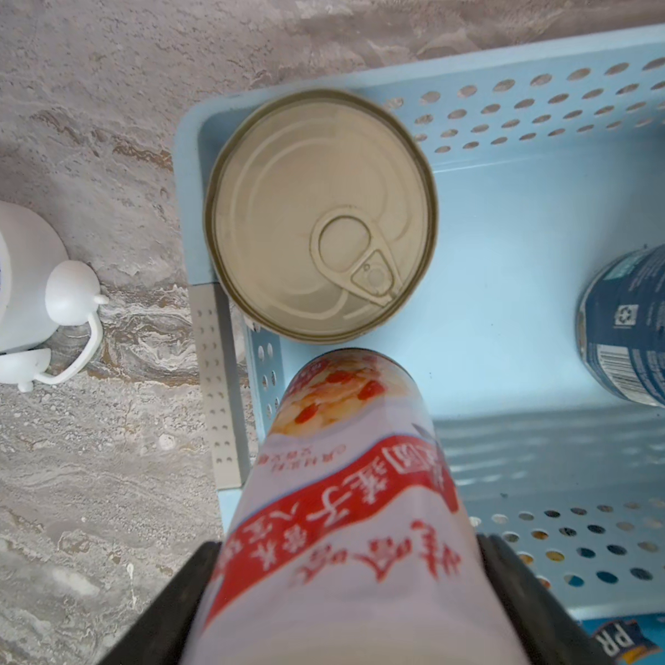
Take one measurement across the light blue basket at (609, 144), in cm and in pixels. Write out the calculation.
Actual size ≈ 21.2 cm
Edge pixels: (529, 45), (586, 617)
Size in the image = √((586 - 529)² + (617 - 45)²) = 575 px
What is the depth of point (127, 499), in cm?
24.3
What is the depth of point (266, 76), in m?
0.220
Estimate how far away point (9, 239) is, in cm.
19.5
